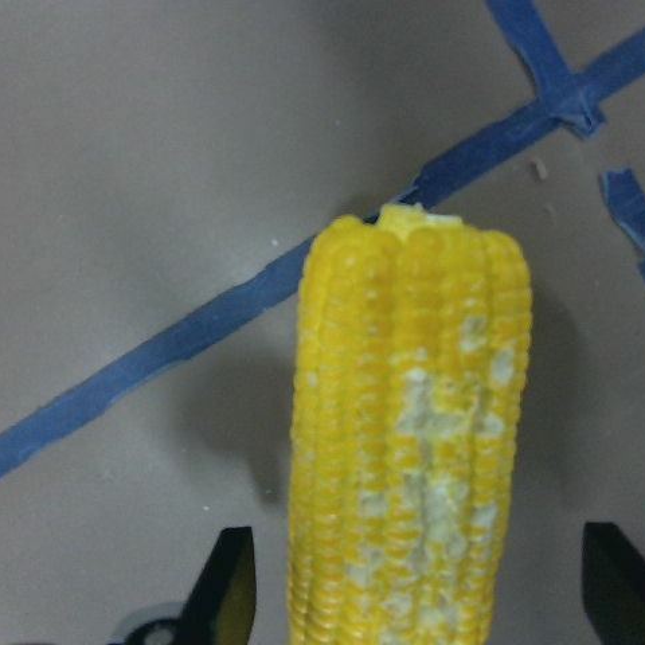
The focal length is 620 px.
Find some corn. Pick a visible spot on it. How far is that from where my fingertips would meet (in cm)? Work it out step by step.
Where the fingertips would meet: at (414, 548), depth ≈ 16.0 cm
Corn: at (414, 329), depth ≈ 12.0 cm
Forward = object depth − fingertip depth = 12.0 − 16.0 = -4.0 cm
Right of the fingertips ≈ -0.3 cm
Down from the fingertips ≈ -5.7 cm
Distance = √(forward² + right² + down²) = √((-4.0)² + (-0.3)² + (-5.7)²) = 7.0 cm
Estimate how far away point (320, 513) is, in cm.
13.1
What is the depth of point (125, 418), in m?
0.169
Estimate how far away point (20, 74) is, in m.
0.153
